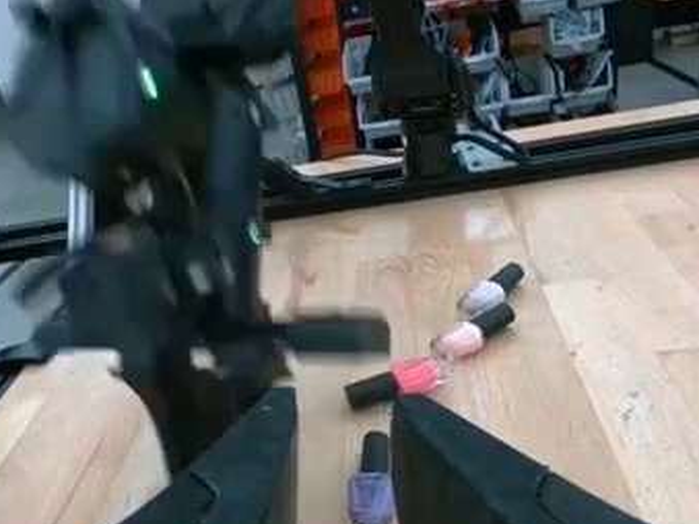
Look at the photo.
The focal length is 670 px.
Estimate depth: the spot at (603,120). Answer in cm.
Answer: 79.2 cm, roughly.
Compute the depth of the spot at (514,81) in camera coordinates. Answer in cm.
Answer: 232.9 cm.
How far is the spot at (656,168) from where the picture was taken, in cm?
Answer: About 68.4 cm from the camera.
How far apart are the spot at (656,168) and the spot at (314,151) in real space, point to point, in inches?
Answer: About 86.7 in apart.
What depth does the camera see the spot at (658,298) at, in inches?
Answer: Roughly 18.8 in.
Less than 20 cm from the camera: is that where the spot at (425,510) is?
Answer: yes
